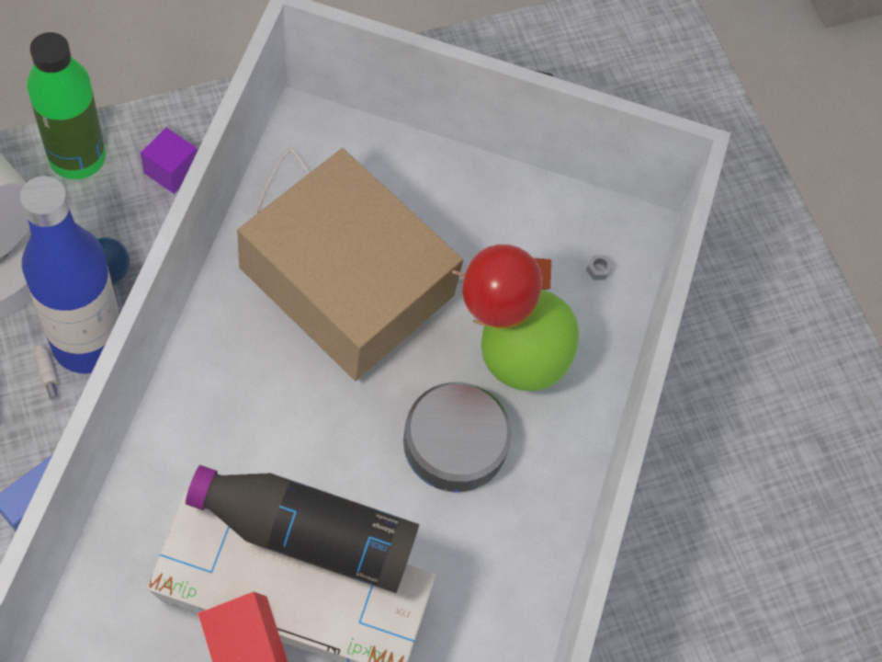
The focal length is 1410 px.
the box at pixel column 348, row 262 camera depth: 111.6 centimeters
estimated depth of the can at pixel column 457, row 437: 111.7 centimeters
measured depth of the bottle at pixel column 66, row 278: 101.7 centimeters
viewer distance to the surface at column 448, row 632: 108.4 centimeters
